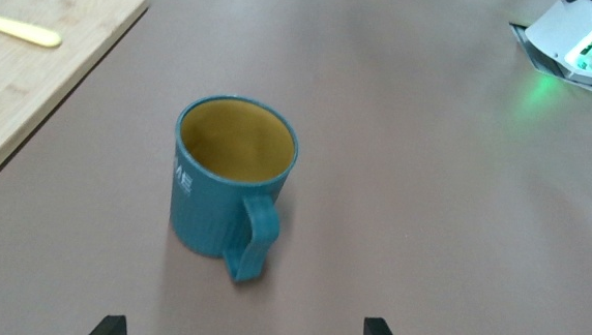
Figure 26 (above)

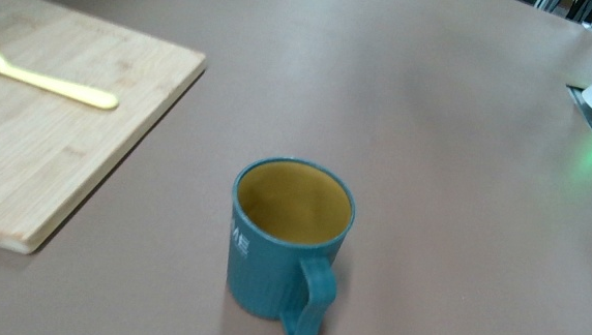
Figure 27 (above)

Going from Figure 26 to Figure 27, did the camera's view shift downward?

no

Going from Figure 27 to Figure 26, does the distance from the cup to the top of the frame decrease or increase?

decrease

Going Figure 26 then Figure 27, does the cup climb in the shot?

no

